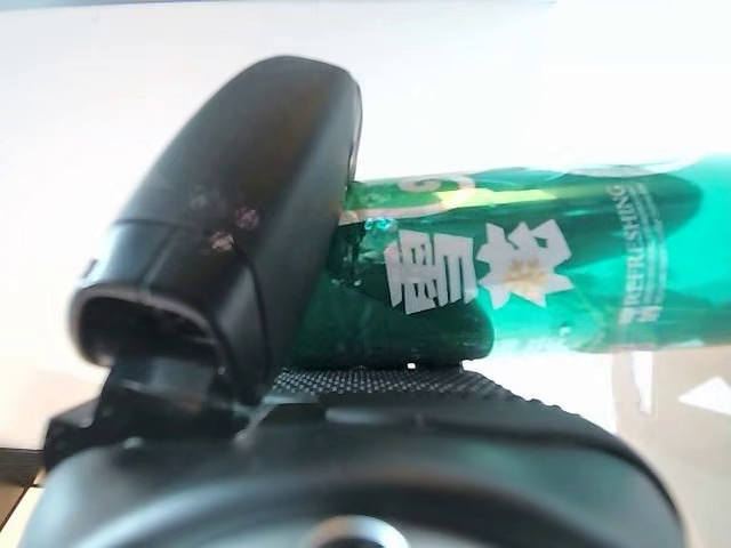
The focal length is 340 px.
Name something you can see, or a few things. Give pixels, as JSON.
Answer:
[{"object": "can", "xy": [548, 275]}]

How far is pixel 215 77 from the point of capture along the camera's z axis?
255 mm

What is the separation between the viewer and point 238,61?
24.9cm
